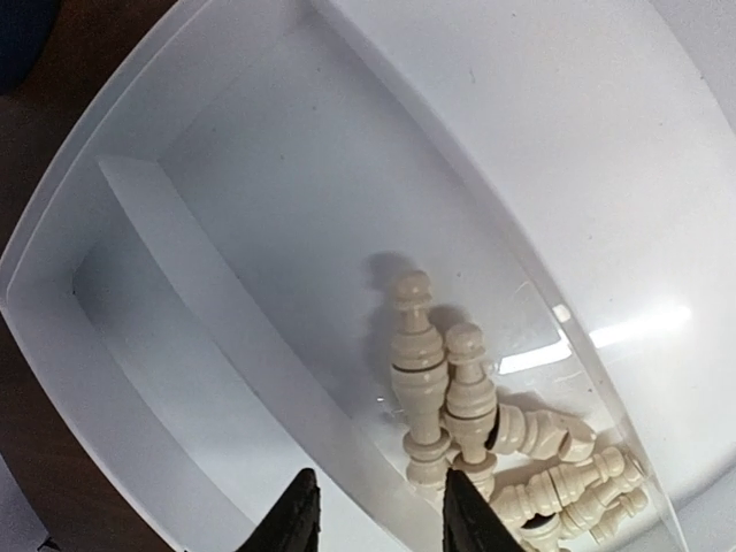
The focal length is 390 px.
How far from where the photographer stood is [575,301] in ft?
0.37

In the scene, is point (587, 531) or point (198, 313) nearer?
point (198, 313)

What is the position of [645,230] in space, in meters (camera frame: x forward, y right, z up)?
(0.106, 0.088, 0.019)

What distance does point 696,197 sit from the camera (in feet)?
0.33

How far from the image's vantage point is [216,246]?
4.93 inches

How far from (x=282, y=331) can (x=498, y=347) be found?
72 millimetres

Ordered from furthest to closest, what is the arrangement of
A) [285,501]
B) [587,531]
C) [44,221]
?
[587,531]
[44,221]
[285,501]

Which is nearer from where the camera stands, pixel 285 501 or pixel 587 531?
pixel 285 501

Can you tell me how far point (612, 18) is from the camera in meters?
0.09

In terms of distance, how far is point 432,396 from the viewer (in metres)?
0.11

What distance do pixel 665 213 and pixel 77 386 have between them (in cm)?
22.5

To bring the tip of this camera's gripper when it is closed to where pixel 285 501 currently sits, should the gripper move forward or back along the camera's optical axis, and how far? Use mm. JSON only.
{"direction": "back", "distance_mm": 19}

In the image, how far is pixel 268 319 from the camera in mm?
128

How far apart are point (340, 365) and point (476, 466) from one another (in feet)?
0.19

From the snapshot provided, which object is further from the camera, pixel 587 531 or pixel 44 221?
pixel 587 531

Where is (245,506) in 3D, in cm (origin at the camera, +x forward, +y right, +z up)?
(14.8, -6.0, -9.8)

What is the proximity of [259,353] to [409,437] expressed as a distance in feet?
0.18

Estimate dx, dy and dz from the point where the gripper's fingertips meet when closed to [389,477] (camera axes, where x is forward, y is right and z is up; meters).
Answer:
(0.033, 0.003, -0.014)

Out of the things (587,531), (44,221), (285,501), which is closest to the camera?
(285,501)

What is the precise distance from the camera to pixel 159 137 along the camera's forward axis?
112 millimetres

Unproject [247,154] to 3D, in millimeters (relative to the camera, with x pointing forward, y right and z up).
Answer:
(118, -43, 44)

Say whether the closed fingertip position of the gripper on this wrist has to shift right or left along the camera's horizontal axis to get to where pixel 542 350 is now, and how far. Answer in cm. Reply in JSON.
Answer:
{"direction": "right", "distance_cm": 5.2}

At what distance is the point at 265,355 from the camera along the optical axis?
114 mm

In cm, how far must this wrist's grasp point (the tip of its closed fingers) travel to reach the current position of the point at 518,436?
4.8

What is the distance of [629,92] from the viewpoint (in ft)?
0.32

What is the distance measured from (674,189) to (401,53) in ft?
0.33

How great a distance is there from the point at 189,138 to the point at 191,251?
0.04 m
